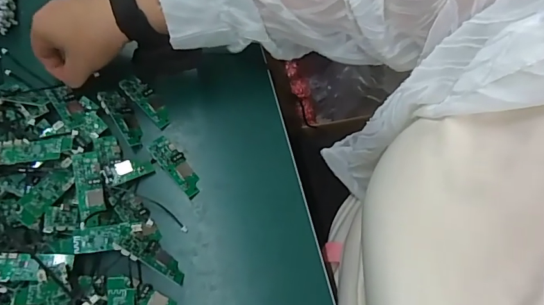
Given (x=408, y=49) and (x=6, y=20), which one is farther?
(x=6, y=20)

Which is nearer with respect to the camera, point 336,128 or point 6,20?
point 6,20

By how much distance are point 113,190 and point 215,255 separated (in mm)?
118

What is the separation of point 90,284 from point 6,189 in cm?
12.8

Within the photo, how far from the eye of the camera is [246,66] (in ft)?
1.49

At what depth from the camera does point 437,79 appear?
298 millimetres

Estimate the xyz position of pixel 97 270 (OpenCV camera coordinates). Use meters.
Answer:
(-0.164, 0.111, 0.385)

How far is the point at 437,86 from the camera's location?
0.30 meters

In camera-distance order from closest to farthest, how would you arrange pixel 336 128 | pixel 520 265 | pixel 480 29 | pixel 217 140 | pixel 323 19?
1. pixel 520 265
2. pixel 480 29
3. pixel 323 19
4. pixel 217 140
5. pixel 336 128

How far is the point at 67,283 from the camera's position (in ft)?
1.16

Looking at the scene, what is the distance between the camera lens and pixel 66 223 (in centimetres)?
37.2

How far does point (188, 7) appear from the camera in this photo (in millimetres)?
365

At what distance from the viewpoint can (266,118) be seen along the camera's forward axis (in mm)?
452

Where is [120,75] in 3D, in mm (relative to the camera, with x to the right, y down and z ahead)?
(-166, -85, 449)

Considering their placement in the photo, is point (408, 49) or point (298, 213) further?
point (298, 213)

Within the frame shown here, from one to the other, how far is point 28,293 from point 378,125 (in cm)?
34.2

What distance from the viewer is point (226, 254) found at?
1.298ft

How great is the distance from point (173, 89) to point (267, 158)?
0.423 feet

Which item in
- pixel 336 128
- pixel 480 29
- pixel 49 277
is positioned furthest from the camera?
pixel 336 128

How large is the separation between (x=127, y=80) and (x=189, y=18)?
121mm

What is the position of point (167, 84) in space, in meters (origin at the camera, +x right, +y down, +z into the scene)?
(-0.115, -0.074, 0.450)

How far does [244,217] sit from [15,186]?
0.743 feet

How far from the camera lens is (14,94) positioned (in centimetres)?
43.1
